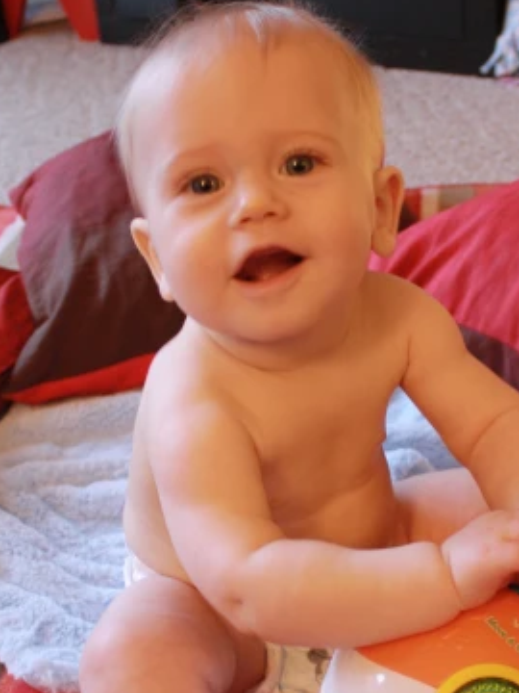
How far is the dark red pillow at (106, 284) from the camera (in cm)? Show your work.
Edge pixels: (104, 132), (99, 393)
Physical size ≈ 25.6 cm
Size in the image = sqrt((104 - 99)^2 + (393 - 132)^2) = 261 px
Focal length ≈ 1220 px
Distance from the camera = focal length * physical size / size in the image = 1220 * 25.6 / 261 = 119.7 cm
